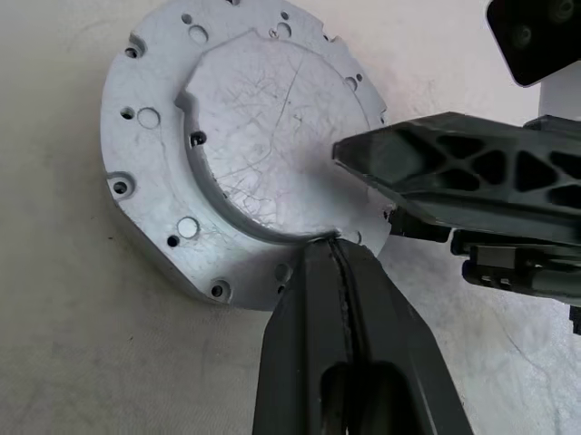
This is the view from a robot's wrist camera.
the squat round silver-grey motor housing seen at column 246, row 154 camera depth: 3.6 in
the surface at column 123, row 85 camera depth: 3.3 in
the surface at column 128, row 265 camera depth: 4.5 in
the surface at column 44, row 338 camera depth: 3.9 in
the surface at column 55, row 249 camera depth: 4.2 in
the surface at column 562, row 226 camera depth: 3.4 in
